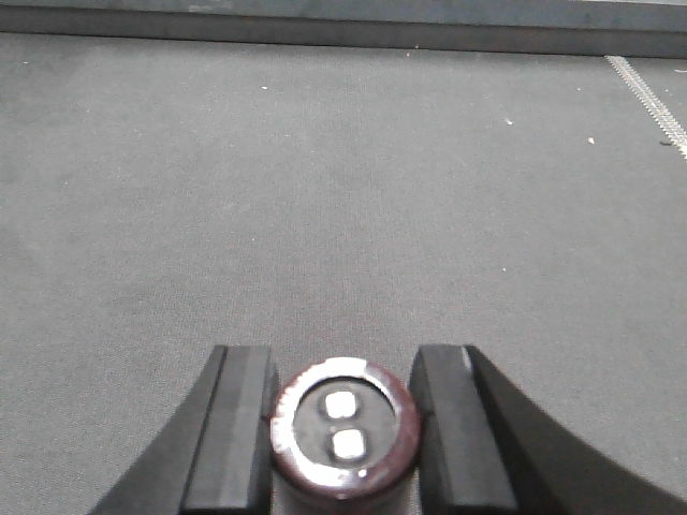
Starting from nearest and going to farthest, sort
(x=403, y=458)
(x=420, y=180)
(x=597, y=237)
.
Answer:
(x=403, y=458), (x=597, y=237), (x=420, y=180)

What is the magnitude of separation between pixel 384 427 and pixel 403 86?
670 millimetres

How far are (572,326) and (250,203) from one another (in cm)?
32.0

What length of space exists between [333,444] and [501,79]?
73.5cm

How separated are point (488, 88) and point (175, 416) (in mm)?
715

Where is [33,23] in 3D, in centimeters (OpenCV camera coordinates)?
(-41.6, -29.5, 72.4)

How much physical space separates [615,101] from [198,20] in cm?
57.7

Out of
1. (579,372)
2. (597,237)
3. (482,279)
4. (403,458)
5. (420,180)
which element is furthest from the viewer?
(420,180)

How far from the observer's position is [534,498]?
0.07 metres

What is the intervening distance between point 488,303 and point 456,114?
30.2 centimetres

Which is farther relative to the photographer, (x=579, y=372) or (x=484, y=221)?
(x=484, y=221)

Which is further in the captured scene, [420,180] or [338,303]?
[420,180]

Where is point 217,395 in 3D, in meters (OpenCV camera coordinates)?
(-0.022, 0.027, 0.094)

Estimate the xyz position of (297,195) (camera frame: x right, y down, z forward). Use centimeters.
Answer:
(-4.7, -4.7, 55.3)

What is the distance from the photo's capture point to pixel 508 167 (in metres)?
0.60

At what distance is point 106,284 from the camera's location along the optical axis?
458 millimetres

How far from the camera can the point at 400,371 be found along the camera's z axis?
16.31 inches

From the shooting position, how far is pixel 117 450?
14.28 inches

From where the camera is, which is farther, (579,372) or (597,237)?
(597,237)

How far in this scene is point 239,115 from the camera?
64.8 centimetres

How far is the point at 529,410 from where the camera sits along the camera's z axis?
88mm

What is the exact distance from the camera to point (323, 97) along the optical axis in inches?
27.04

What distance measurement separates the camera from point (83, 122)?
62.0cm
